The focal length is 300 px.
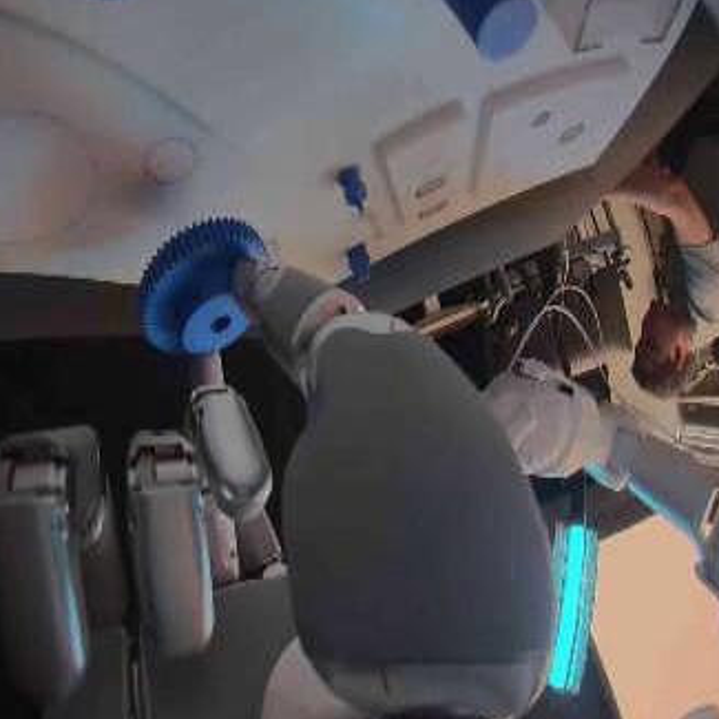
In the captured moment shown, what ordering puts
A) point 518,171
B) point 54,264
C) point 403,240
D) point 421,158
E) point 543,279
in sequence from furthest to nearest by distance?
point 543,279 → point 403,240 → point 518,171 → point 421,158 → point 54,264

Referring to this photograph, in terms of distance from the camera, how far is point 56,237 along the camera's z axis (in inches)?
3.41

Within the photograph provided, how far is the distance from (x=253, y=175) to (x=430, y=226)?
19.5cm

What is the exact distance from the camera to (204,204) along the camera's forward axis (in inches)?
5.28

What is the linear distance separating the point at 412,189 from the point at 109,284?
0.211m

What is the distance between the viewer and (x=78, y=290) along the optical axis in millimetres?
132

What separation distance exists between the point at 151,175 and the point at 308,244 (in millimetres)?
141

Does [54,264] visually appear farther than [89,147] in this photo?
Yes

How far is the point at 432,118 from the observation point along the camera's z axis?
146 mm

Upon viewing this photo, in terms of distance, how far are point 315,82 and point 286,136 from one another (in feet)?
0.090

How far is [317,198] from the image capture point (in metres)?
0.179

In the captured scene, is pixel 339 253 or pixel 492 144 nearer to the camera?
pixel 492 144

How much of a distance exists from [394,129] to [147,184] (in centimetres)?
12.5

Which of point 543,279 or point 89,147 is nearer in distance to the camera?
point 89,147

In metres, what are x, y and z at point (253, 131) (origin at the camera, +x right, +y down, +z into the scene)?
(-0.041, -0.079, 0.109)

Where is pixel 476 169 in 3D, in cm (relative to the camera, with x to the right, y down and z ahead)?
(9.1, -11.4, 20.6)

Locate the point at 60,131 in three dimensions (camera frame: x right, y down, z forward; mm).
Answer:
(-92, -67, 55)

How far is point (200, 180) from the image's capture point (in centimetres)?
11.9

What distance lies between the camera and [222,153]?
11.2 centimetres

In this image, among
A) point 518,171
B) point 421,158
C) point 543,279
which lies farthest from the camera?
point 543,279

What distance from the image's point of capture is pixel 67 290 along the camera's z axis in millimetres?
124

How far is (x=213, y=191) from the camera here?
130mm

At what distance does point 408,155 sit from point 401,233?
122 mm
